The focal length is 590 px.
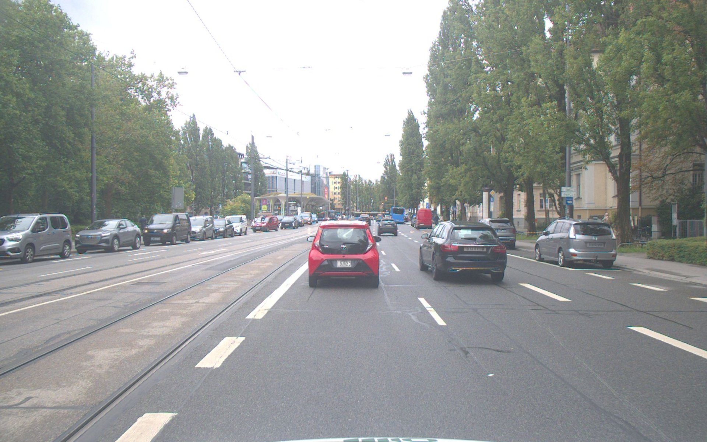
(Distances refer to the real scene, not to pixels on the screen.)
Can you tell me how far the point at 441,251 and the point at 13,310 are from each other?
8.73 m

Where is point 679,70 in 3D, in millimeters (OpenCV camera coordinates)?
(10251, -4477, 19020)

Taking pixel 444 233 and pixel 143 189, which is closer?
pixel 444 233

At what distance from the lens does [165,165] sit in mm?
70314

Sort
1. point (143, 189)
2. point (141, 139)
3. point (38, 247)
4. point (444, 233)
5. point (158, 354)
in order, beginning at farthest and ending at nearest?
point (143, 189)
point (141, 139)
point (38, 247)
point (444, 233)
point (158, 354)

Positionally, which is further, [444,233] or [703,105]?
[703,105]

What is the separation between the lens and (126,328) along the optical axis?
828 cm

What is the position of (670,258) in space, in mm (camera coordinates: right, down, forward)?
(11270, 1402, 21554)

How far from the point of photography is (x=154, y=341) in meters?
7.34

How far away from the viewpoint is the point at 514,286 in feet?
45.5

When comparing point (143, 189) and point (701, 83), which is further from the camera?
point (143, 189)

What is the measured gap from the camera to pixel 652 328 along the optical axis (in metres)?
8.73

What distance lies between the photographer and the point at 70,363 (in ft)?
20.5

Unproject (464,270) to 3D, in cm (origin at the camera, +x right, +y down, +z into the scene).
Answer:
(246, 117, 1387)

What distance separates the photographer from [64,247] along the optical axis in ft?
81.5

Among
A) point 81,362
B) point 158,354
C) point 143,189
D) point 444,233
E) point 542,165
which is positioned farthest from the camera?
point 143,189

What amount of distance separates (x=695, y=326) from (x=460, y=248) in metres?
5.72

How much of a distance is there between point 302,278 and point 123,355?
28.7 feet

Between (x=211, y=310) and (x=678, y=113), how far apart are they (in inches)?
663

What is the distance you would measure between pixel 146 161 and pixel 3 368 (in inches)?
2447

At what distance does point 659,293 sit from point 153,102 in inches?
2598

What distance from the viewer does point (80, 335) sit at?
7803 millimetres

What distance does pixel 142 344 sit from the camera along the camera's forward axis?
7126mm
